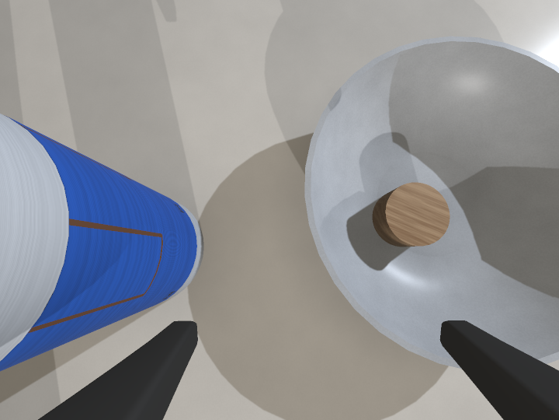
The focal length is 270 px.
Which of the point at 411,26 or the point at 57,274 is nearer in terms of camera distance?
the point at 57,274

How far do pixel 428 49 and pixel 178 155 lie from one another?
161 mm

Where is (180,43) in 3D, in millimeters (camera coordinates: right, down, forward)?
(-71, -119, 194)

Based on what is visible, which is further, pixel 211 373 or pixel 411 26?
pixel 411 26

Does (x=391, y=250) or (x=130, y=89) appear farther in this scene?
(x=130, y=89)

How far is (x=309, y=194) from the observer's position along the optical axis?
13.2cm

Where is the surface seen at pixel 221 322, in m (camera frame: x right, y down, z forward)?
(-0.035, 0.068, 0.164)

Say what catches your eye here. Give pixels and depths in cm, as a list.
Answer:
- cylinder [411, 215]: 14.9 cm
- bottle [81, 245]: 6.4 cm
- bowl [484, 173]: 17.5 cm

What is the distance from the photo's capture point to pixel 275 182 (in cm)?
17.8

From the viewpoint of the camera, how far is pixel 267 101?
0.613 ft

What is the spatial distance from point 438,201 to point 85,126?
228mm

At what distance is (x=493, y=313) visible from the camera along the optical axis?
14.6cm

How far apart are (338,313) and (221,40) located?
0.664 feet

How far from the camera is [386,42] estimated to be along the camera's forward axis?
0.194m

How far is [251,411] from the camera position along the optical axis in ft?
0.514

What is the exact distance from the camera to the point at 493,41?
0.145m

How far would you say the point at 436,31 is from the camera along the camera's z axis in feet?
0.643

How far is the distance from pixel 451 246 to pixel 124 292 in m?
0.176
